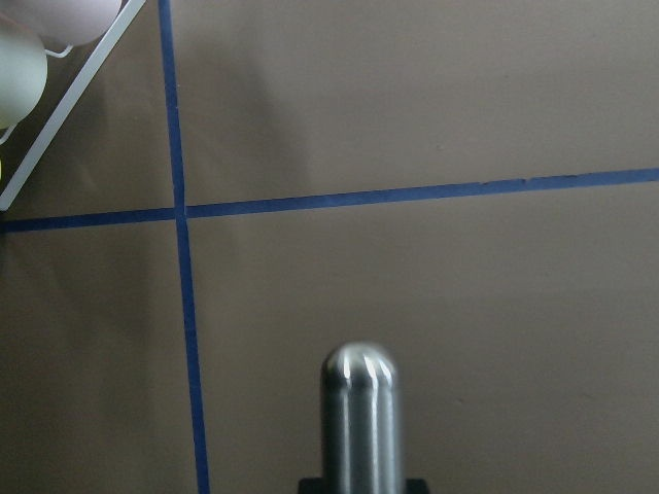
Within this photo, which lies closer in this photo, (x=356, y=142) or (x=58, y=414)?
(x=356, y=142)

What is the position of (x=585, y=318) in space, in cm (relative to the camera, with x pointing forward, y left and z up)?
(35.2, -18.8, -5.1)

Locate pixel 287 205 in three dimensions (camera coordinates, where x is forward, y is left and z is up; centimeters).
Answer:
(37.4, 3.3, 3.5)

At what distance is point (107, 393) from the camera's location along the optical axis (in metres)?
0.39

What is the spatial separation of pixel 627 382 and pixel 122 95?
0.45 meters

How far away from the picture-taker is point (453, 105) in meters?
0.36

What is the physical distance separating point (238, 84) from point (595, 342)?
33.3 centimetres

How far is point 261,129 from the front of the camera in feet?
1.23

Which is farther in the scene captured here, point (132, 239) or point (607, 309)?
point (132, 239)

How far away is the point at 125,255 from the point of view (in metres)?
0.39

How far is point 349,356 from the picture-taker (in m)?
0.15

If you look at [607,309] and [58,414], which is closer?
[607,309]

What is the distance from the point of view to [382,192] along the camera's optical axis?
0.37 meters

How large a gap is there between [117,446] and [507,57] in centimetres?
43.2

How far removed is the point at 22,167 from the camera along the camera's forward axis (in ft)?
1.27

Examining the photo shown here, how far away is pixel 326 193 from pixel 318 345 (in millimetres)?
118

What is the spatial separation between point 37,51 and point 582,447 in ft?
1.52

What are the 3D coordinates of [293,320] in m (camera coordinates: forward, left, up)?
(0.374, 0.028, -0.055)

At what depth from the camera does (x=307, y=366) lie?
1.223ft

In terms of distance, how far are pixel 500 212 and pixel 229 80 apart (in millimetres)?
233

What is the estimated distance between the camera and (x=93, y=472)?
0.40 m
